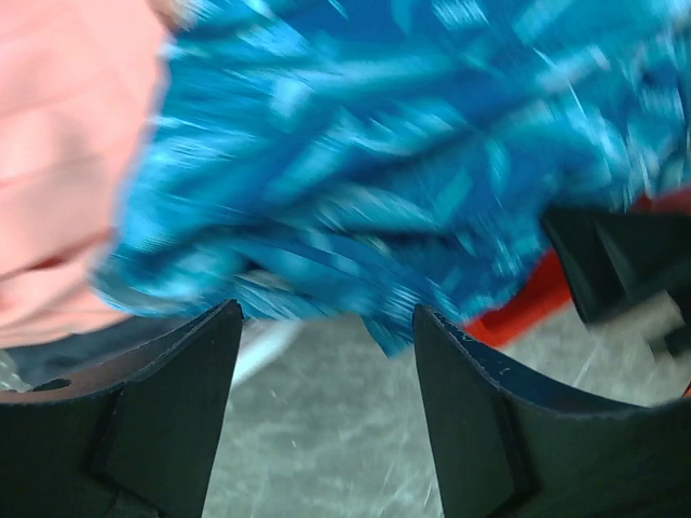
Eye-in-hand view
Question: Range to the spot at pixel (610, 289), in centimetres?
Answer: The depth is 20.4 cm.

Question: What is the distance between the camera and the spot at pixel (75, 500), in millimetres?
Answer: About 63 mm from the camera.

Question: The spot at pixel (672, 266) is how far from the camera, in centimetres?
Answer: Around 18.0 cm.

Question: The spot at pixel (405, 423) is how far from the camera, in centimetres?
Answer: It's 35.9 cm away.

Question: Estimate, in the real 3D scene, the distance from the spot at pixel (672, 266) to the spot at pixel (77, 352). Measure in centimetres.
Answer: Estimated: 34.1 cm.

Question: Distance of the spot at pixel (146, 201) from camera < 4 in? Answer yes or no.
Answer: no

